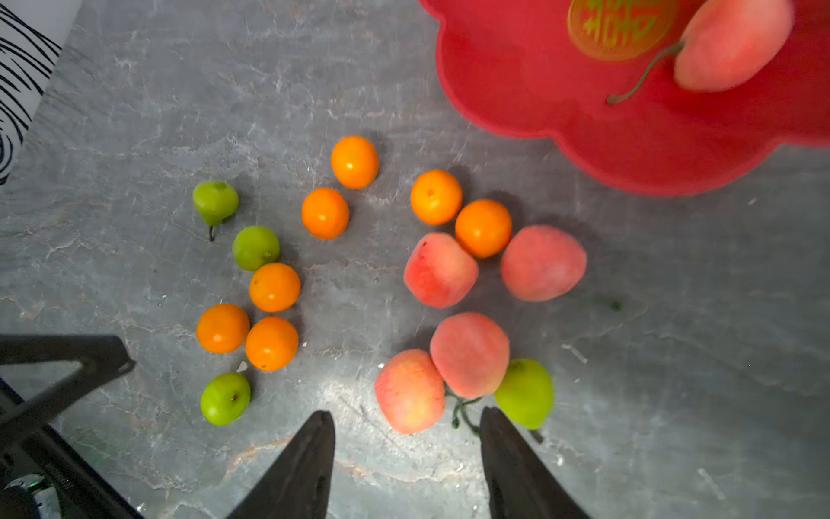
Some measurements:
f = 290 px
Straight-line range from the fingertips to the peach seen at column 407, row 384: 2.6 in.
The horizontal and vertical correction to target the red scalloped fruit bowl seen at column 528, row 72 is 3.2 in right and 4.1 in up.
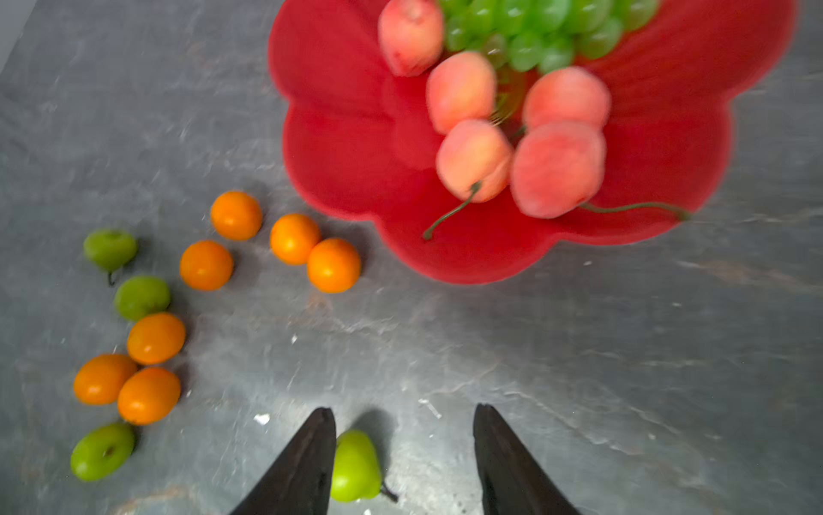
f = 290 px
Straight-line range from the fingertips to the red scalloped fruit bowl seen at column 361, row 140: 6.2 in.
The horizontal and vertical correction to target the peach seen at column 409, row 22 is 0.1 in right and 5.0 in up.
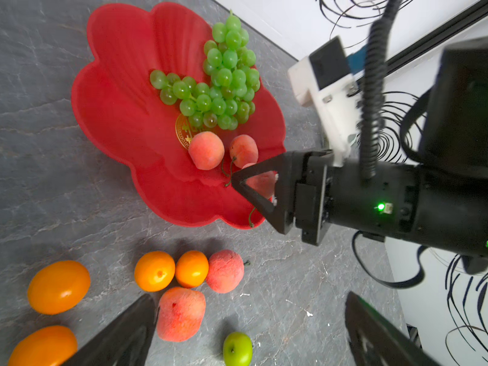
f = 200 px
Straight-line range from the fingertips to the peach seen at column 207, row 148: 6.6 in.
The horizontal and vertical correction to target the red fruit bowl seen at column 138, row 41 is 4.5 in left and 4.6 in up.
